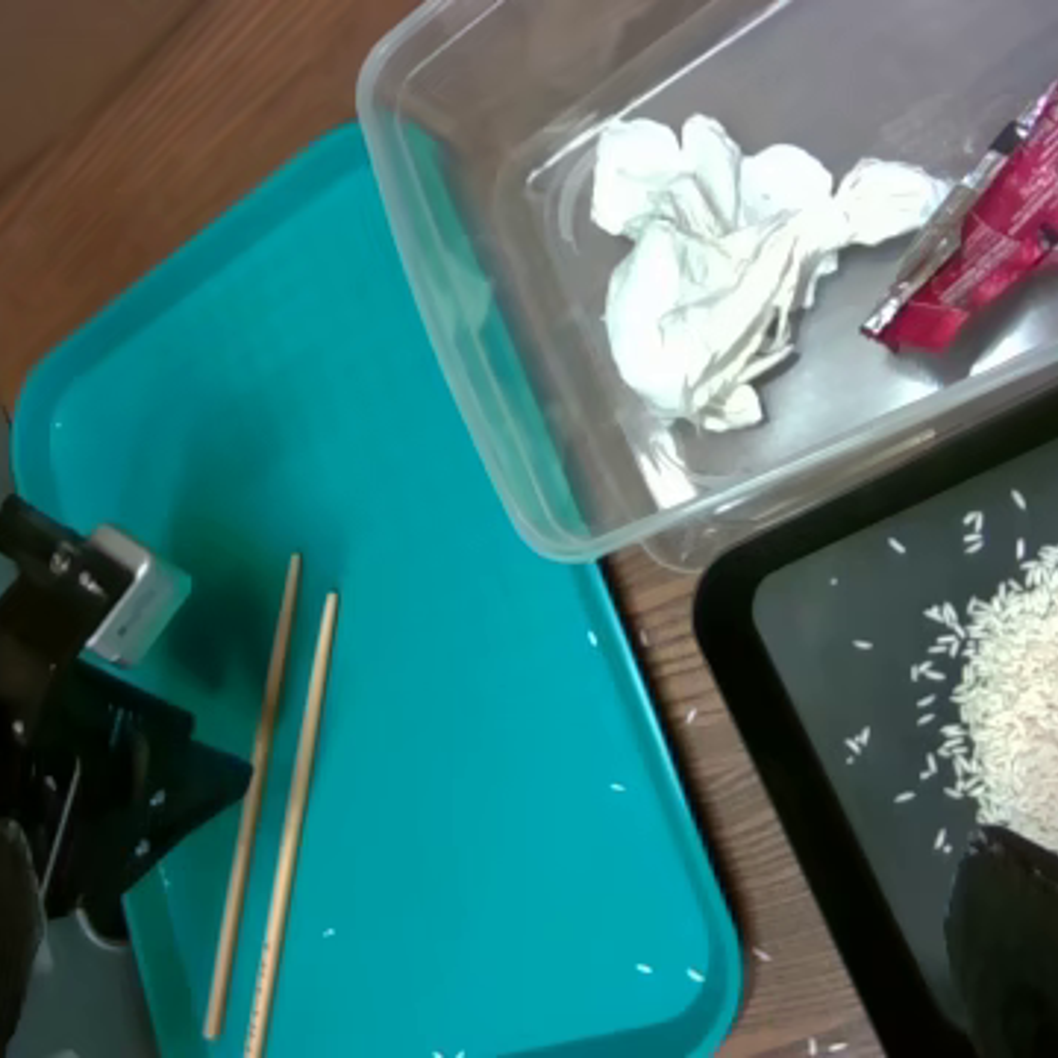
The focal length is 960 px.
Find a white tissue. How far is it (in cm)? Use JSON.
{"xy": [742, 221], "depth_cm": 33.4}
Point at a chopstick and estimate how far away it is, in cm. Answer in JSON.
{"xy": [283, 621], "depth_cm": 44.6}
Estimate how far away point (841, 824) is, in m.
0.327
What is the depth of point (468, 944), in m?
0.396
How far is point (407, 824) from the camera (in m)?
0.413
